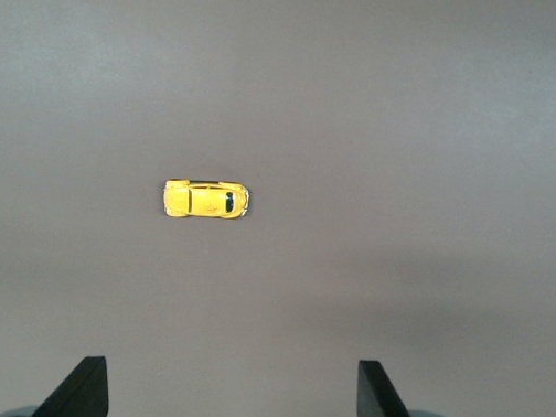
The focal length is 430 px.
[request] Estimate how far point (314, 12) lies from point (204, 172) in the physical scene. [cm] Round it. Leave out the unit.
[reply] 24
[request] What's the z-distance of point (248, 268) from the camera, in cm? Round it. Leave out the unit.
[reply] 59
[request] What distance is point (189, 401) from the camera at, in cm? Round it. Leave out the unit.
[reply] 62
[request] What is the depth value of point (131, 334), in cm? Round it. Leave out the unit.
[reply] 60
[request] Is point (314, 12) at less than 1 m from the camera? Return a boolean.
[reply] true
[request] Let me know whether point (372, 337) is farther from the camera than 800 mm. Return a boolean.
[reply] false
